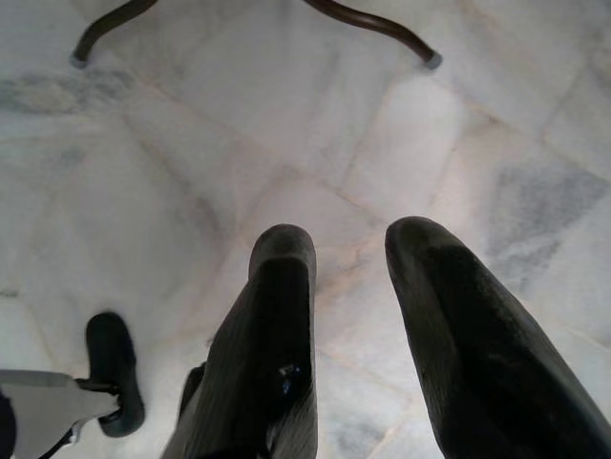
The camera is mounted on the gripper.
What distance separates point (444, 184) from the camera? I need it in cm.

66.7 cm

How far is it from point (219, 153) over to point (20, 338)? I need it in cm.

45.6 cm

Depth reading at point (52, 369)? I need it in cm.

63.8 cm

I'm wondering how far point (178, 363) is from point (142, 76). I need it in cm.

50.8 cm

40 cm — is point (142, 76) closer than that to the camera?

No

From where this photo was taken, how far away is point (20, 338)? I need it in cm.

64.6 cm

